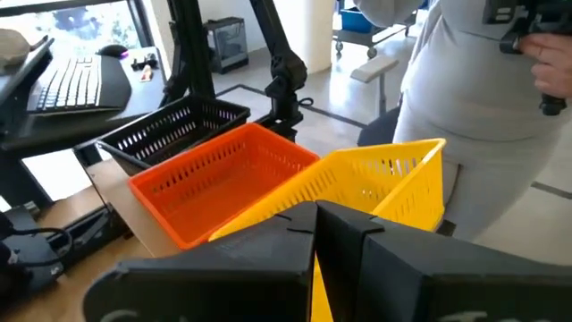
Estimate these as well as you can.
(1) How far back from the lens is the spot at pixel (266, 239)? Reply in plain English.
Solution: By my estimate, the spot at pixel (266, 239) is 65 mm from the camera.
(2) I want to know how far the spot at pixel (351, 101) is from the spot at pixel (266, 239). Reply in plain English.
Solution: The actual distance between the spot at pixel (351, 101) and the spot at pixel (266, 239) is close to 2136 mm.
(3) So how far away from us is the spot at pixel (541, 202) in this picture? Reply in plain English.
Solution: The camera is separated from the spot at pixel (541, 202) by 1237 mm.
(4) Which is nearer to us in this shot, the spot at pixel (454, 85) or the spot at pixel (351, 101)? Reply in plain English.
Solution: In the comparison between the spot at pixel (454, 85) and the spot at pixel (351, 101), the closer to the camera is the spot at pixel (454, 85).
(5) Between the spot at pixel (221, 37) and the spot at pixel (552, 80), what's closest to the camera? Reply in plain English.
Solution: In the comparison between the spot at pixel (221, 37) and the spot at pixel (552, 80), the closer to the camera is the spot at pixel (552, 80).
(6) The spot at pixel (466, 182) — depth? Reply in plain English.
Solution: The camera is separated from the spot at pixel (466, 182) by 627 mm.
